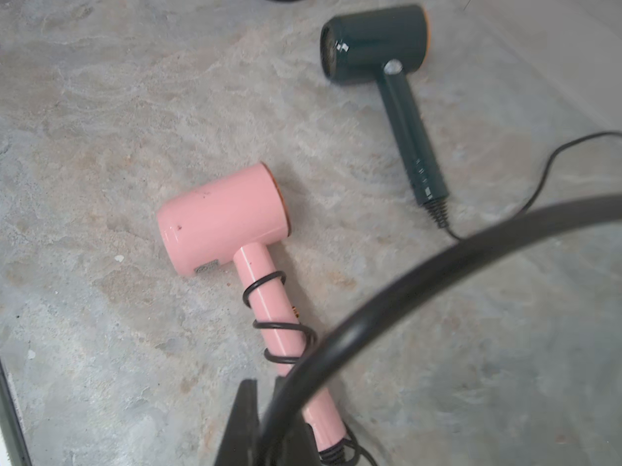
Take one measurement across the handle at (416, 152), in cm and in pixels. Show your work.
True span ≈ 15.1 cm
Opposite edges: (389, 72), (433, 201)
Span in the image = √((433 − 389)² + (201 − 72)²) = 136 px
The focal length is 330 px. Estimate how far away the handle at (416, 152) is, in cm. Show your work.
Depth = focal length × true span ÷ span in the image = 330 × 15.1 ÷ 136 = 36.6 cm
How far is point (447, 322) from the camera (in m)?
0.332
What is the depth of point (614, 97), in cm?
42.1
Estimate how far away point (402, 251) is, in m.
0.359
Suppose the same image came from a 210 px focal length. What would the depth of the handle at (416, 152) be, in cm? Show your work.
Depth = focal length × true span ÷ span in the image = 210 × 15.1 ÷ 136 = 23.3 cm
